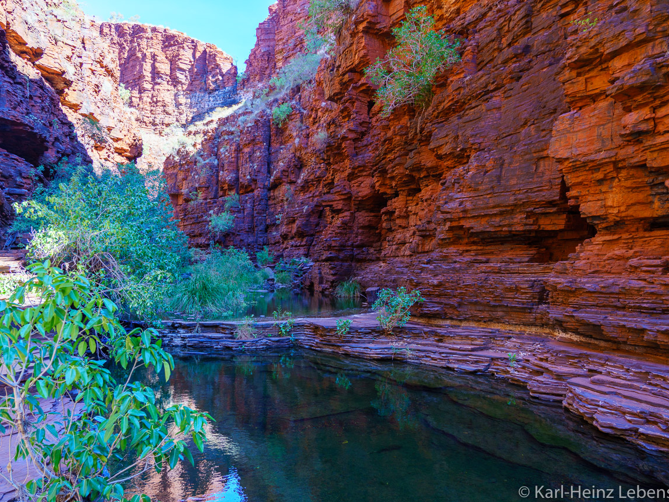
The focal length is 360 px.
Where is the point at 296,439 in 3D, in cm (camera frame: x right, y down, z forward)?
(-56, 274, 522)

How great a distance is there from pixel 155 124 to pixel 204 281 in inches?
1726

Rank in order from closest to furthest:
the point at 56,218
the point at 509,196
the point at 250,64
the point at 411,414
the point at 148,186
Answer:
1. the point at 411,414
2. the point at 56,218
3. the point at 509,196
4. the point at 148,186
5. the point at 250,64

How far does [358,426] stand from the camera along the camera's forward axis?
18.5 feet

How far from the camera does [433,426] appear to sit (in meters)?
5.65

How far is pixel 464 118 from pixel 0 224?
1709cm

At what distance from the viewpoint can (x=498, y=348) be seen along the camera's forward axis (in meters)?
8.07

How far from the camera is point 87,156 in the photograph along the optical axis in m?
21.1

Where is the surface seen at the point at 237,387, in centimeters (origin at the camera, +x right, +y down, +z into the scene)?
(-203, 284, 744)

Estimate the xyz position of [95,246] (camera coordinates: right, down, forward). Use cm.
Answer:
(-529, -11, 781)

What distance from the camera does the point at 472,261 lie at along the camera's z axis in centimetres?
1024

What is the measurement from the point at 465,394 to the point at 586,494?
112 inches

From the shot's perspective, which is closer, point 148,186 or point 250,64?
point 148,186

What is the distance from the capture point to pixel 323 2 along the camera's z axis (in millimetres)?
20364

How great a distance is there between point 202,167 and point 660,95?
102 ft

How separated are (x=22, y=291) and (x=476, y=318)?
8982mm

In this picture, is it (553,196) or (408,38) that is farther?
(408,38)

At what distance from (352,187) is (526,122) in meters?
11.2

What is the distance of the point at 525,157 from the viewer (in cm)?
926

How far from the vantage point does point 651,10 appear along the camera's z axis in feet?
21.0

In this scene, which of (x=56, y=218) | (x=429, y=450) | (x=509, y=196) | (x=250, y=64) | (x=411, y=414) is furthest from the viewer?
(x=250, y=64)

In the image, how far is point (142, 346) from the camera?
7.88ft

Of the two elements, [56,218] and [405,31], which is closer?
[56,218]
